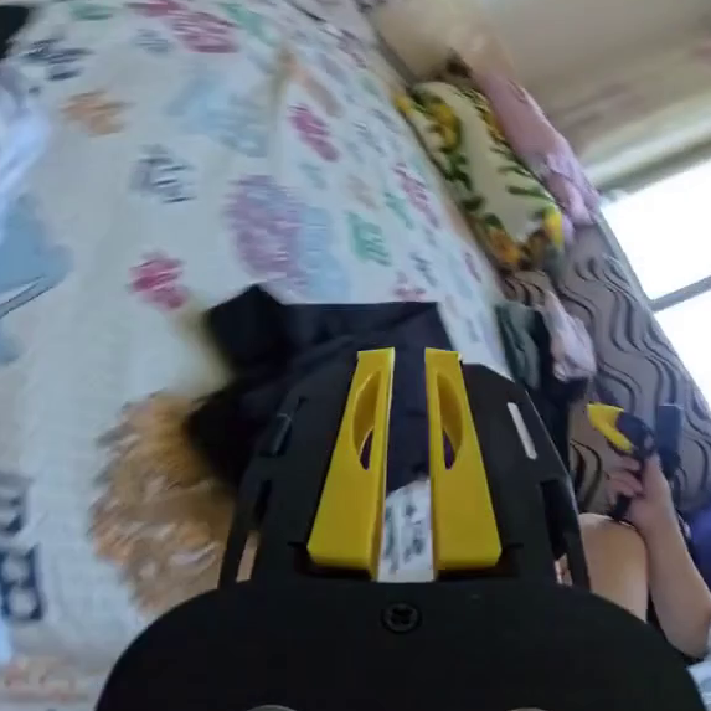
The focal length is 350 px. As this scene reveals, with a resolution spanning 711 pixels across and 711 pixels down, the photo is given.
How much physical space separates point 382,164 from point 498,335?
0.53 metres

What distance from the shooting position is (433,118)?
3.495 ft

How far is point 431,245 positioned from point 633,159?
1.50m

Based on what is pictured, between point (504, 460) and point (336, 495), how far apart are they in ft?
0.13

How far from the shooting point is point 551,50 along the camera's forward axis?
125.5cm

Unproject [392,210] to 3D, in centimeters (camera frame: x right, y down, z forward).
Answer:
(6.4, -27.0, 61.2)

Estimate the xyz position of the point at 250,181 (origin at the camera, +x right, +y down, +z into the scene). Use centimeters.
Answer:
(-11.9, -18.4, 34.3)

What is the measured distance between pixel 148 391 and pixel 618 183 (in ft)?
6.68

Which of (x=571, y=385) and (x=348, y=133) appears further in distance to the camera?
(x=571, y=385)

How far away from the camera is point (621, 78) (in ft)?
3.70

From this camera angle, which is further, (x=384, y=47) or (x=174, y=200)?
(x=384, y=47)

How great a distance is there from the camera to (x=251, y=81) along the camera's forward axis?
406mm

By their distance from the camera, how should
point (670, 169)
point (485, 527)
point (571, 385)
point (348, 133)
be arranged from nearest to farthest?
1. point (485, 527)
2. point (348, 133)
3. point (571, 385)
4. point (670, 169)

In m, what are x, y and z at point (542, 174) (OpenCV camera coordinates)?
(0.655, -0.657, 1.026)

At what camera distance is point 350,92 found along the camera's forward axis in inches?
28.08

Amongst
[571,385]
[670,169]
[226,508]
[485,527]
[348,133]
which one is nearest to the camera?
[485,527]

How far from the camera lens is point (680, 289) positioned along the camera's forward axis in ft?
3.58

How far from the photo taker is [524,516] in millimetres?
63

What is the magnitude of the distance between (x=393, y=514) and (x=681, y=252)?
5.870 feet

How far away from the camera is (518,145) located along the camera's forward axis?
3.445ft

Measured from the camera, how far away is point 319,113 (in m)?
0.53

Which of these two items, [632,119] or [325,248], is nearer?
[325,248]

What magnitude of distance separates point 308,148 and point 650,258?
1.64m
